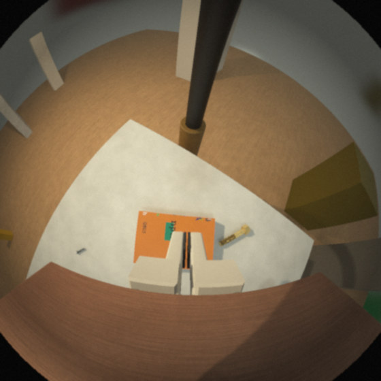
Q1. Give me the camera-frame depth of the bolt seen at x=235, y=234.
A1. 37.1 cm

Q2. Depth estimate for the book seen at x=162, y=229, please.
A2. 34.0 cm

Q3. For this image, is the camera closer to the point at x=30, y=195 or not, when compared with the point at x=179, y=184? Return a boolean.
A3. false

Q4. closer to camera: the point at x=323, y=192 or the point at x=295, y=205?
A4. the point at x=323, y=192

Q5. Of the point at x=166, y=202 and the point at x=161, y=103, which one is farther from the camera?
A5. the point at x=161, y=103

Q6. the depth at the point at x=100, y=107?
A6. 128.2 cm

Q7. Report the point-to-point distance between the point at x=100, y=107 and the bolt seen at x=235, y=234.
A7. 181.5 cm

